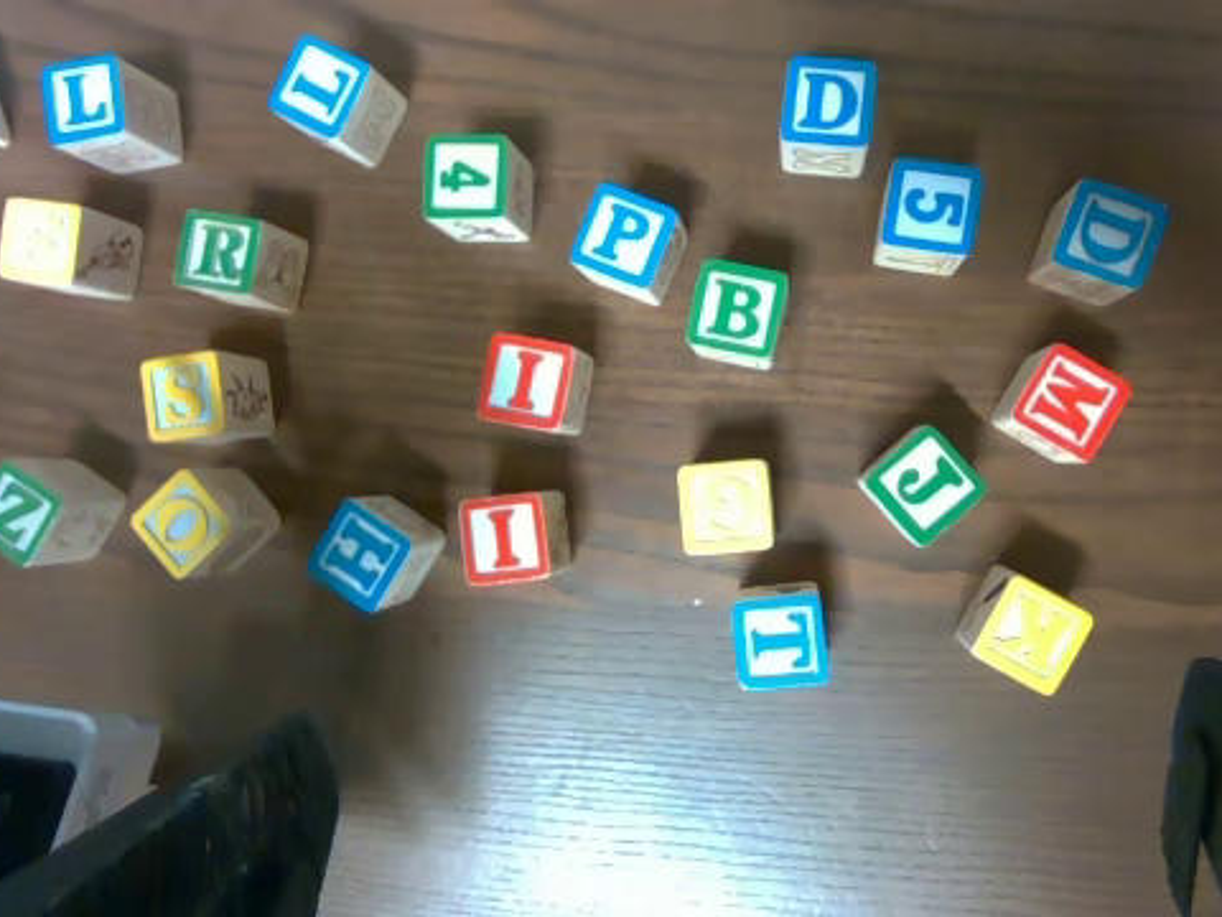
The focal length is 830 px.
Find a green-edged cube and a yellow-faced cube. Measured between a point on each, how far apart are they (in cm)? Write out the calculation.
Green-edged cube: at (739, 304), depth: about 27.9 cm
Yellow-faced cube: at (726, 520), depth: about 27.9 cm
Offset in the image plane: about 7.3 cm
Depth offset = 27.9 - 27.9 = 0.0 cm
Distance = sqrt(offset in the image plane^2 + depth offset^2) = sqrt(7.3^2 + 0.0^2) = 7.3 cm
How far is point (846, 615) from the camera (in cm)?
30.4
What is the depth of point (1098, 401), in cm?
26.8
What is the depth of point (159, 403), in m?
0.30
